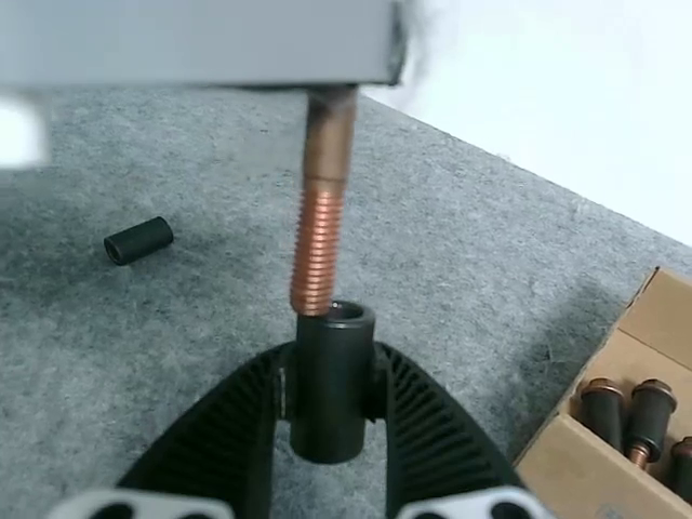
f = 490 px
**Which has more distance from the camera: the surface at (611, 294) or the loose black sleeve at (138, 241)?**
the surface at (611, 294)

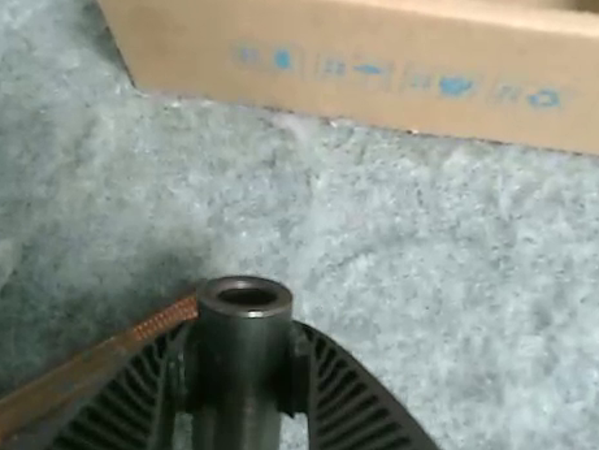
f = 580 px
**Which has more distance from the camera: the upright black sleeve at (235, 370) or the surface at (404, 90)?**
the surface at (404, 90)

